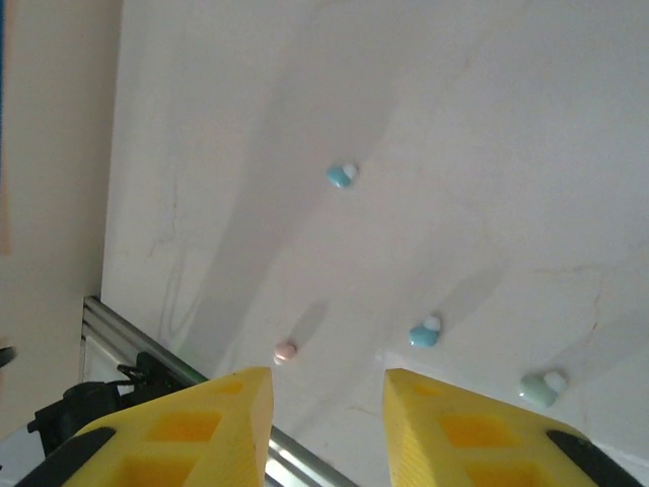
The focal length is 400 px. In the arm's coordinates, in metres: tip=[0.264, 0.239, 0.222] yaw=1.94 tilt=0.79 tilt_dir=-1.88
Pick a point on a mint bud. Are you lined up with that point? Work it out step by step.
Mint bud: pixel (541, 386)
Spot straight below the gripper: (525, 296)
Gap right in the image ≈ 0.009 m
Gap up in the image ≈ -0.056 m
Image right, in the arm's axes = (cos(yaw), sin(yaw)) = (cos(1.94), sin(1.94)) = (-0.361, 0.933)
Image up, in the arm's axes = (-sin(yaw), cos(yaw)) = (-0.933, -0.361)
Move = gap right × image right + gap up × image up = 0.009 × (-0.361, 0.933) + (-0.056) × (-0.933, -0.361) = (0.049, 0.029) m
Target = tip + move = (0.264, 0.239) + (0.049, 0.029) = (0.313, 0.268) m
Length of the move = √(0.049² + 0.029²) = 0.057 m
Lined up (within 0.02 m)? 0.057 ≥ 0.02, so no
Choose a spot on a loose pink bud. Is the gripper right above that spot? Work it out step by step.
Loose pink bud: pixel (285, 351)
Spot straight below the gripper: (525, 296)
Gap right in the image ≈ -0.208 m
Gap up in the image ≈ -0.071 m
Image right, in the arm's axes = (cos(yaw), sin(yaw)) = (cos(1.94), sin(1.94)) = (-0.361, 0.933)
Image up, in the arm's axes = (-sin(yaw), cos(yaw)) = (-0.933, -0.361)
Move = gap right × image right + gap up × image up = -0.208 × (-0.361, 0.933) + (-0.071) × (-0.933, -0.361) = (0.141, -0.168) m
Target = tip + move = (0.264, 0.239) + (0.141, -0.168) = (0.405, 0.071) m
Length of the move = √(0.141² + (-0.168)²) = 0.219 m
Lined up (within 0.02 m)? 0.219 ≥ 0.02, so no
